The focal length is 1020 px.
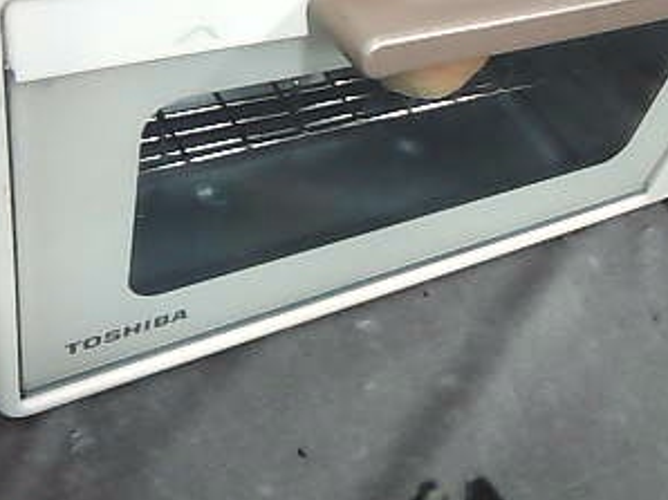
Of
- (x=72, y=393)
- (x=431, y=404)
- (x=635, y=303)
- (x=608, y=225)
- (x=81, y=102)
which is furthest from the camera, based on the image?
(x=608, y=225)

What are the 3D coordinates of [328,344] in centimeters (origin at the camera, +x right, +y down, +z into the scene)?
(-0.2, 3.9, 42.9)

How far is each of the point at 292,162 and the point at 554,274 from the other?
0.136 metres

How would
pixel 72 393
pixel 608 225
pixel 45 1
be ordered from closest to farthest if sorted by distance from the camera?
pixel 45 1 < pixel 72 393 < pixel 608 225

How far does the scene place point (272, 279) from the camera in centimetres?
37.1

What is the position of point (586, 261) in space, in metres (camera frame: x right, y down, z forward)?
(0.123, 0.005, 0.489)

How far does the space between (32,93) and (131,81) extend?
23 millimetres

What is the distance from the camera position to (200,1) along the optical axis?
9.82 inches

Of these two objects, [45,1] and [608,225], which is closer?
[45,1]

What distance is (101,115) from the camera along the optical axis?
0.266 meters

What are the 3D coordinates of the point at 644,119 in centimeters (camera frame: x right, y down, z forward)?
(13.1, -5.5, 42.0)

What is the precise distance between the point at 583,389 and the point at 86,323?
0.217 m

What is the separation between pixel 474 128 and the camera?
19.38 inches

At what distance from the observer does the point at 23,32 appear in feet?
0.770

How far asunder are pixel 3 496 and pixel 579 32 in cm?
24.5

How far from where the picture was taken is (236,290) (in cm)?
36.4

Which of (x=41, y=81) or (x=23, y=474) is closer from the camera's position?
(x=41, y=81)

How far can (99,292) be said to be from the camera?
1.064 feet

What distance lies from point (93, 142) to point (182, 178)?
0.522 feet

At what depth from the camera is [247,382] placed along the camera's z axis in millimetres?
410

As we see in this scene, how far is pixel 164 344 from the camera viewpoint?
0.369m

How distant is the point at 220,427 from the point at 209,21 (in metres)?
0.186

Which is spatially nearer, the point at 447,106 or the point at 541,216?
the point at 541,216
